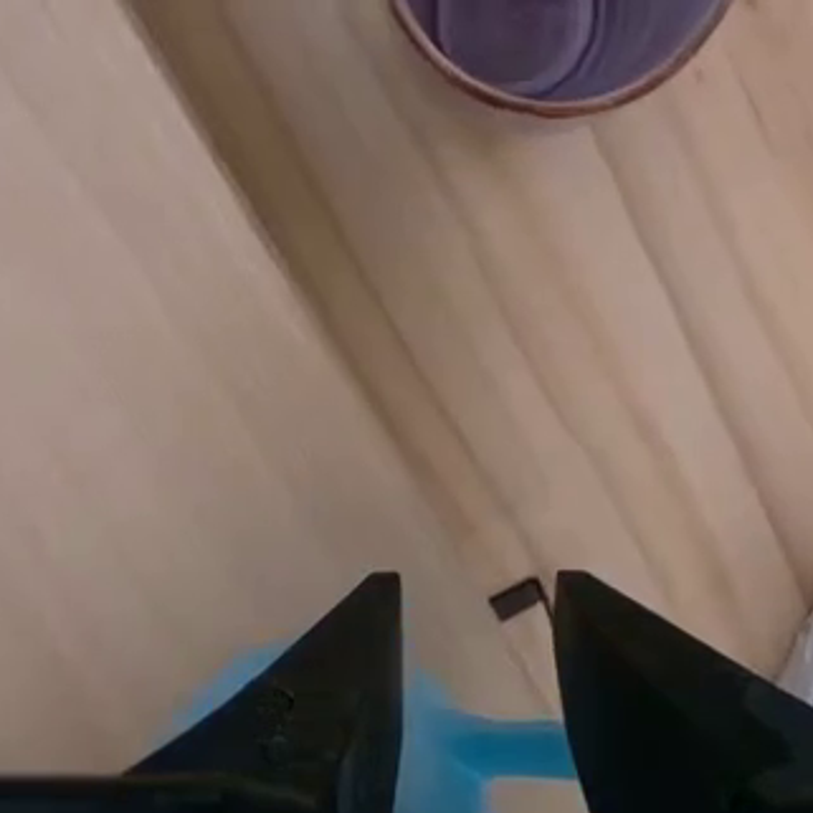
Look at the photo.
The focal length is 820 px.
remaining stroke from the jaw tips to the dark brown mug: 0.212 m
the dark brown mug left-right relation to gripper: right
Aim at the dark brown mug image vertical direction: up
